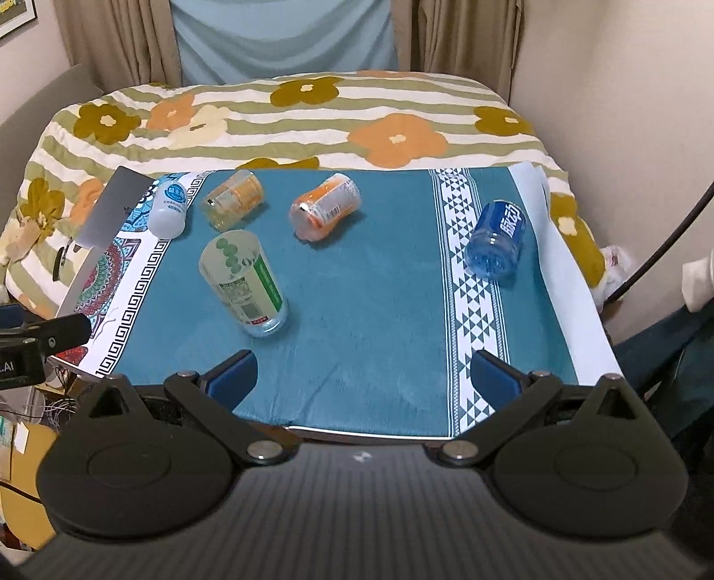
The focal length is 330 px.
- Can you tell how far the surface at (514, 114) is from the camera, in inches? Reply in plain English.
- It's roughly 39.6 inches from the lens.
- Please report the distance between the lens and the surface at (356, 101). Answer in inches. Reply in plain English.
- Its depth is about 40.9 inches.
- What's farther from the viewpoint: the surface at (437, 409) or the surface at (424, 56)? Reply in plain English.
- The surface at (424, 56) is deeper.
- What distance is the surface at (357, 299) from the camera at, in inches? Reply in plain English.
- The camera is 15.0 inches from the surface at (357, 299).
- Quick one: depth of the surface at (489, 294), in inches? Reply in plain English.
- Roughly 14.9 inches from the viewpoint.
